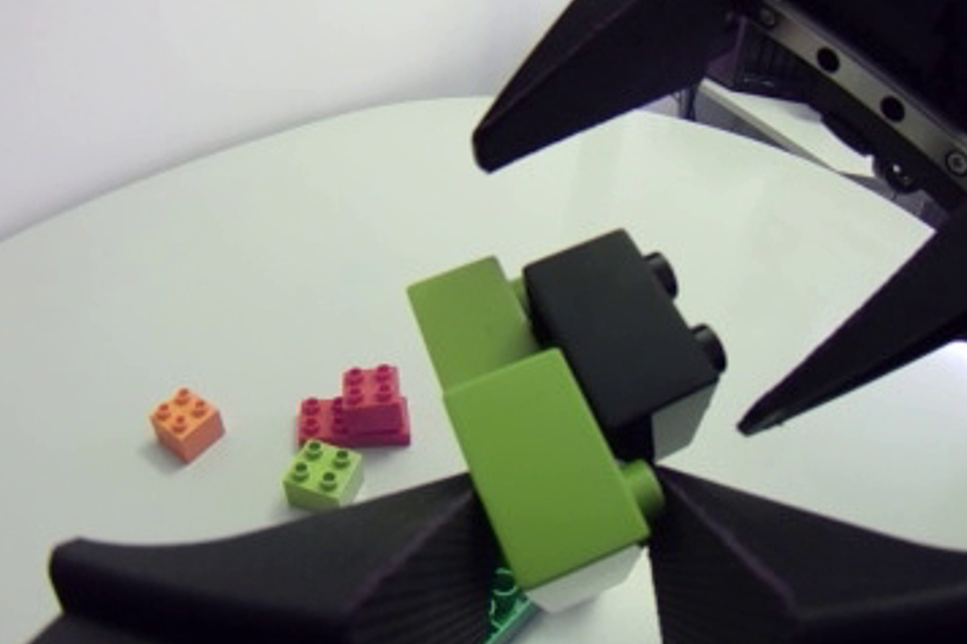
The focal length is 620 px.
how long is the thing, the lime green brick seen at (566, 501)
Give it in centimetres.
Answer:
3.2 cm
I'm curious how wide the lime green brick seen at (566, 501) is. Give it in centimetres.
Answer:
1.9 cm
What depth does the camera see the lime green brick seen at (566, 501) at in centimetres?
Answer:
8.5 cm
